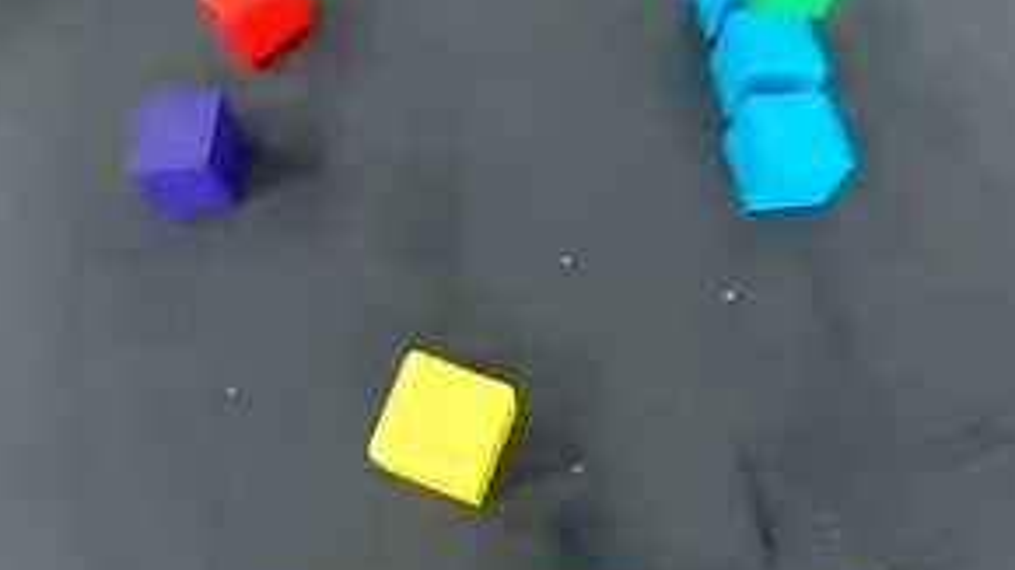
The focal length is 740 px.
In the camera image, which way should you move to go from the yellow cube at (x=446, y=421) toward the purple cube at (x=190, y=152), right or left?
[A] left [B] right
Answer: A
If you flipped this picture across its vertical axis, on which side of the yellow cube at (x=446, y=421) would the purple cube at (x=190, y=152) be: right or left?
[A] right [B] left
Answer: A
